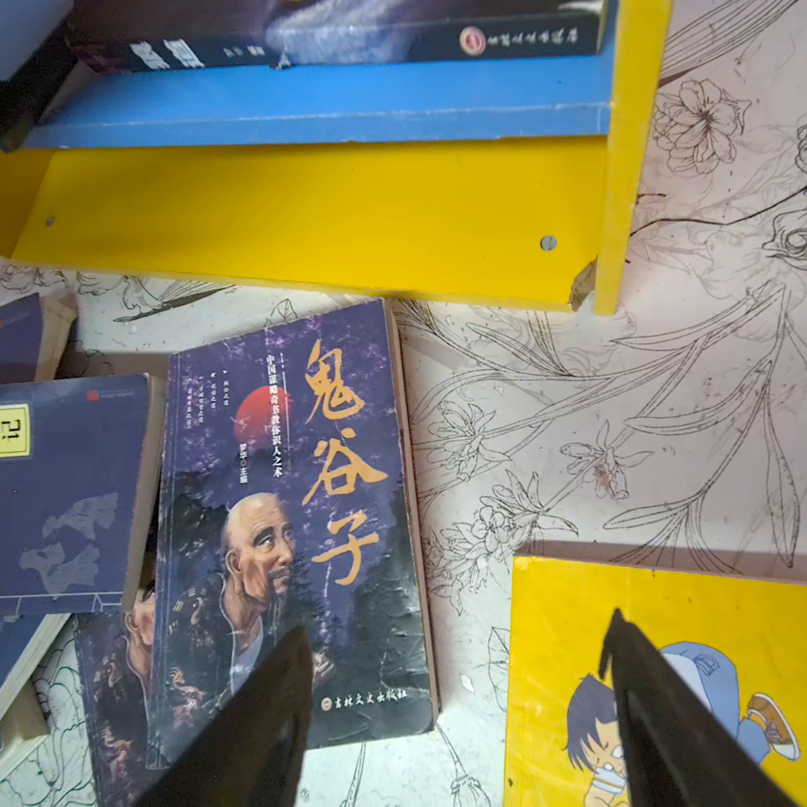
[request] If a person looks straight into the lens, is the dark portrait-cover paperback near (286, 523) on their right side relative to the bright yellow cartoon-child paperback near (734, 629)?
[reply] yes
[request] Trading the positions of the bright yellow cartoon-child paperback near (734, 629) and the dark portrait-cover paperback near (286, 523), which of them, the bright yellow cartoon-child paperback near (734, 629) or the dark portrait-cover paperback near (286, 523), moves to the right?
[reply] the dark portrait-cover paperback
